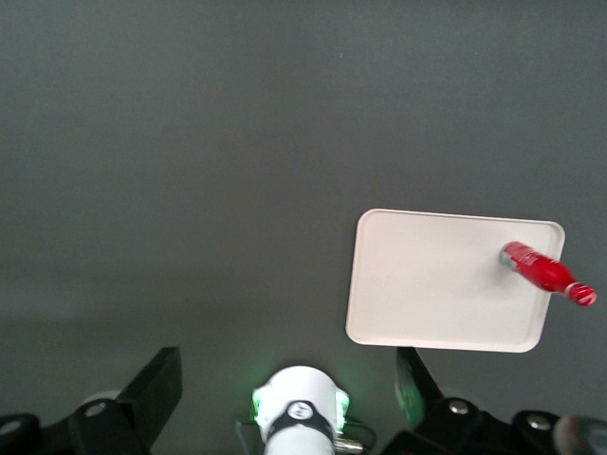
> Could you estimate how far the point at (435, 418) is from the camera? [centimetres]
9.0 cm
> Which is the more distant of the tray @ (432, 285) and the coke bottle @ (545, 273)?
the tray
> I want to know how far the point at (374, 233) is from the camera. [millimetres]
651 mm
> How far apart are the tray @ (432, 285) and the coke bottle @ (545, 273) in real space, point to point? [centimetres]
18.8 cm
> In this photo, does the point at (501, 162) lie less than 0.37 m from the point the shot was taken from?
no
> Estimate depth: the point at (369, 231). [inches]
25.6 in
